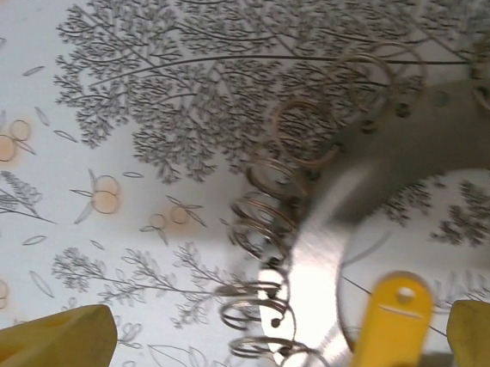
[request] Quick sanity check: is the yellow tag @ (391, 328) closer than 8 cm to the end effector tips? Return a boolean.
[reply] True
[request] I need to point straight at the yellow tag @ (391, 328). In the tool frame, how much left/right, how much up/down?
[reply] 3.8 cm to the right / 2.0 cm down
